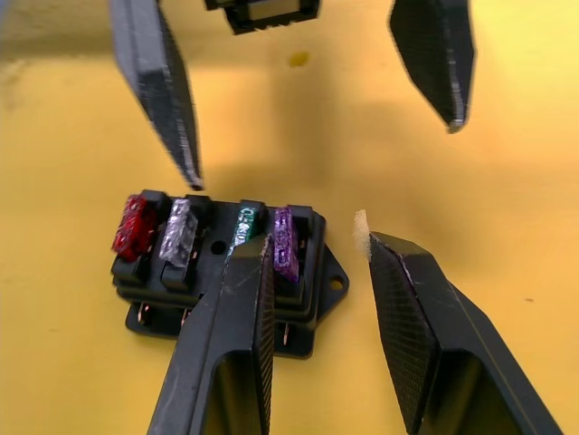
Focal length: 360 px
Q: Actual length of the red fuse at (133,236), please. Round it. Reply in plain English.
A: Around 2 cm, longest side.
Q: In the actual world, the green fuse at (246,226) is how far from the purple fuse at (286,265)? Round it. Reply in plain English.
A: Around 2 cm.
